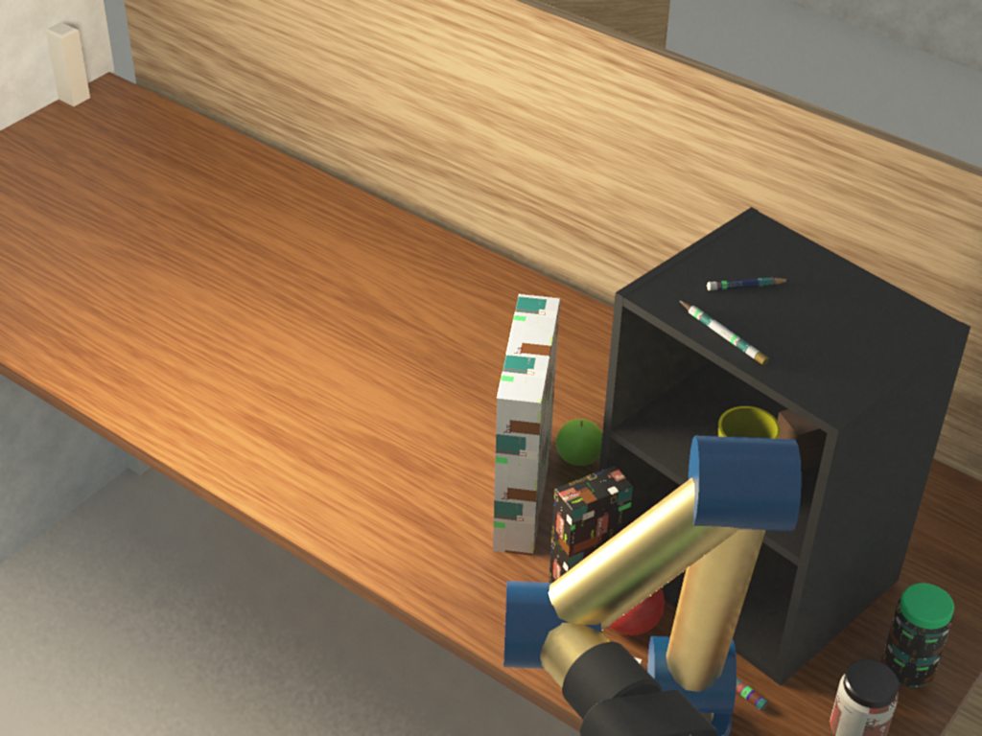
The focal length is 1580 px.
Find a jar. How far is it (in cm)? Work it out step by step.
Pixel: (865, 700)
Endpoints: (837, 693), (893, 708)
Span in the image = sqrt((893 - 837)^2 + (708 - 693)^2) = 58 px
Actual span ≈ 6.5 cm
Depth = focal length * actual span / span in the image = 1580 * 6.5 / 58 = 177.1 cm
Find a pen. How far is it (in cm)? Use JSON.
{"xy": [726, 333], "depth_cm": 173.9}
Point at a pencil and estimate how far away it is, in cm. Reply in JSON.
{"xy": [744, 283], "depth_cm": 180.8}
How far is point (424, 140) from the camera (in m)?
2.637
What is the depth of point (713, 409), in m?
1.965
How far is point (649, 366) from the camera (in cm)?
192.5
